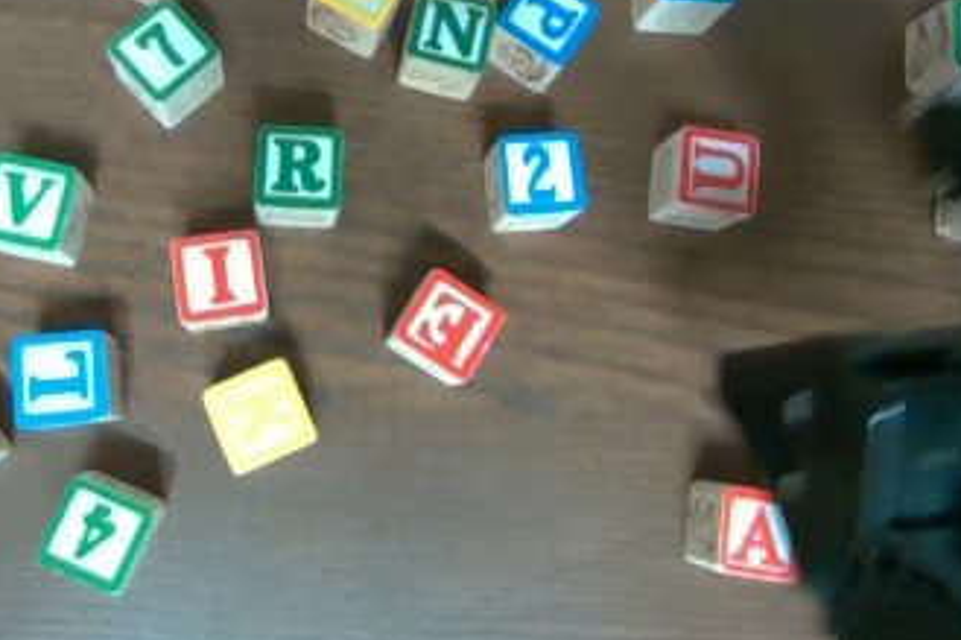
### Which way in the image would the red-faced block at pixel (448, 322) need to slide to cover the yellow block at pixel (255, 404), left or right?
left

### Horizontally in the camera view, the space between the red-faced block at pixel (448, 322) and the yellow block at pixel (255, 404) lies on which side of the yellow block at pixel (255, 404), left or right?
right

